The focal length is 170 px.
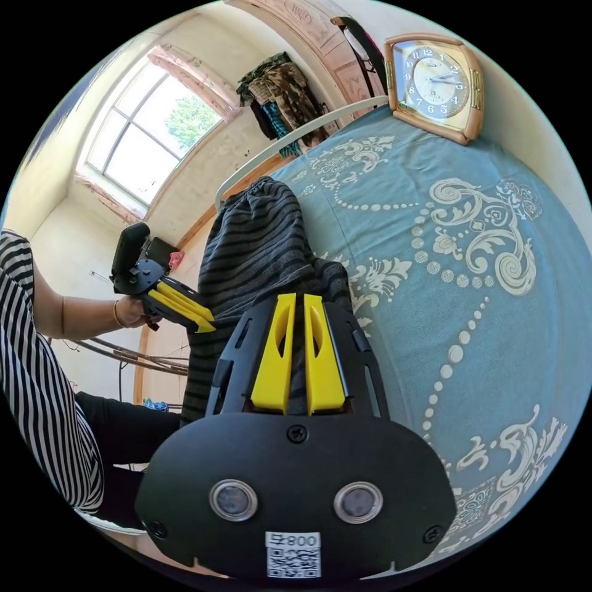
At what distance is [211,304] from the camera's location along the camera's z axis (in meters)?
0.323

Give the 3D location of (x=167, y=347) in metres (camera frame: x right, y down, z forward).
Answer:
(-1.545, 0.563, 1.656)

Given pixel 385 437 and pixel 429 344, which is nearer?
pixel 385 437

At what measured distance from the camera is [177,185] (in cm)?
182.5

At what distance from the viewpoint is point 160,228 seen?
2.302 meters

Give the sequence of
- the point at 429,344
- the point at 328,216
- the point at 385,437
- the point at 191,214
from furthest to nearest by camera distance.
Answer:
the point at 191,214 → the point at 328,216 → the point at 429,344 → the point at 385,437

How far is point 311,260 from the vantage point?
9.48 inches

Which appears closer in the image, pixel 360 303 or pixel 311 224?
pixel 360 303

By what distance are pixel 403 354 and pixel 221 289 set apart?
1.067 feet

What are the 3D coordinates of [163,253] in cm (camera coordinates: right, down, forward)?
(-239.5, -81.5, 245.5)

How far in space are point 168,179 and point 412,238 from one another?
301.7cm

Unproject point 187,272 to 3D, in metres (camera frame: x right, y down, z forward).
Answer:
(-1.511, -0.376, 2.073)

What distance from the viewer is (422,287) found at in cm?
16.8

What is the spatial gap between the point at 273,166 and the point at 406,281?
248.8 cm

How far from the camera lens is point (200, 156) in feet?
5.184

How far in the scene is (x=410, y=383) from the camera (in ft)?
0.464

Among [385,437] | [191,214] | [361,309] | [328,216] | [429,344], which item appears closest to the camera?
[385,437]

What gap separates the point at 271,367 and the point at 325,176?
430mm

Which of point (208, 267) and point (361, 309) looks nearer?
point (361, 309)

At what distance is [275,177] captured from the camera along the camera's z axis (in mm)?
479

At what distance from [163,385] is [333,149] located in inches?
94.41

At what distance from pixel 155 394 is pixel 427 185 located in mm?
2753

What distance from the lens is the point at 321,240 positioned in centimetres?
27.4
